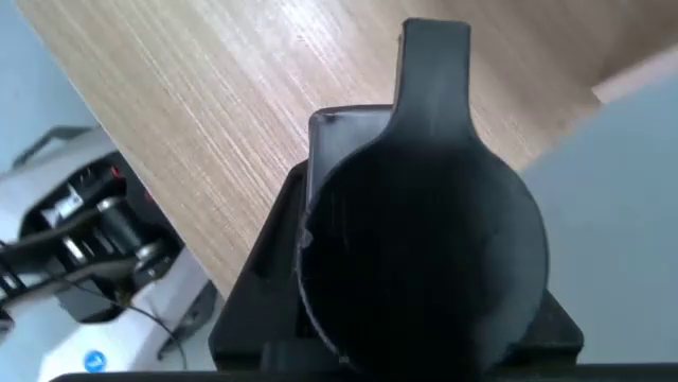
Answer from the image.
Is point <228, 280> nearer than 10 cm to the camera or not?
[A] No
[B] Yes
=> [A] No
